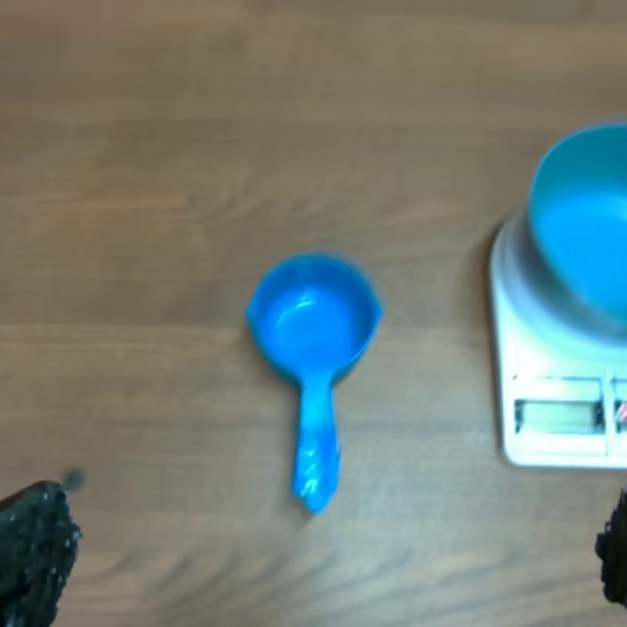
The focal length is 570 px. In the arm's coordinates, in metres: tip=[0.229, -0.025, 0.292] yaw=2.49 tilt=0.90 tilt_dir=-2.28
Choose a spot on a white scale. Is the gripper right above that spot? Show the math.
White scale: at (606, 408)
Going straight down, the gripper lands at: (310, 563)
Offset right in the picture ≈ 0.207 m
Offset up in the picture ≈ 0.104 m
Picture right, in the arm's axes = (cos(yaw), sin(yaw)) = (cos(2.49), sin(2.49)) = (-0.795, 0.606)
Picture up, in the arm's axes = (-sin(yaw), cos(yaw)) = (-0.606, -0.795)
Move = offset right × picture right + offset up × picture up = 0.207 × (-0.795, 0.606) + 0.104 × (-0.606, -0.795) = (-0.228, 0.043) m
Target = tip + move = (0.229, -0.025) + (-0.228, 0.043) = (0.001, 0.018) m
Length of the move = √((-0.228)² + 0.043²) = 0.232 m
Lined up (within 0.02 m)? 0.232 ≥ 0.02, so no
